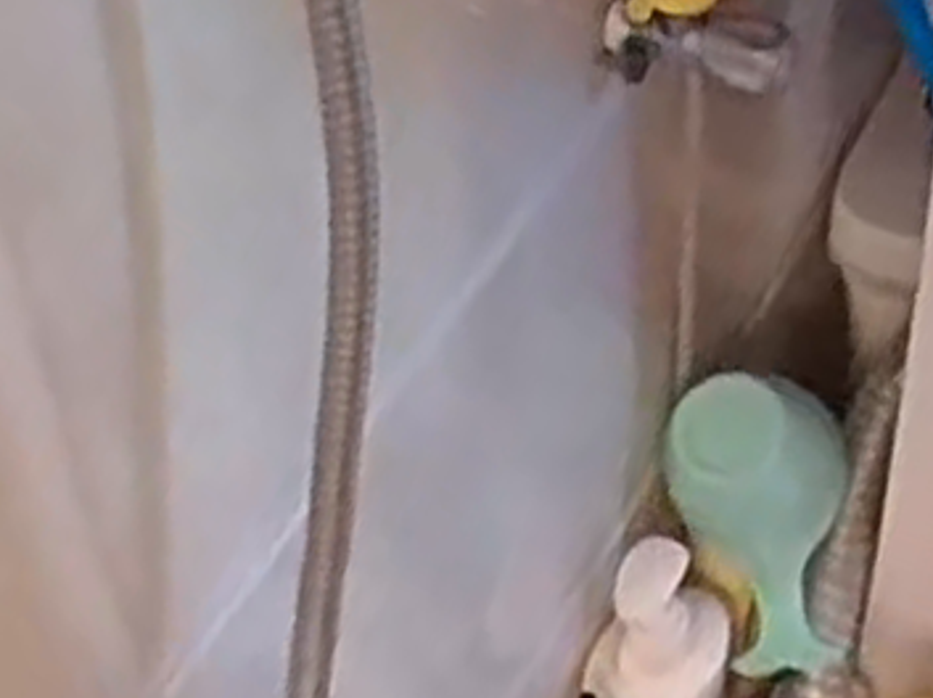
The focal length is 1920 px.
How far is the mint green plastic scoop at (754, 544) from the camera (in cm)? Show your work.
Opposite edges: (792, 384), (746, 677)
Real span ≈ 14.9 cm
Span in pixels = √((792 − 746)² + (677 − 384)²) = 297 px
Depth = focal length × real span ÷ span in pixels = 1920 × 14.9 ÷ 297 = 96.3 cm
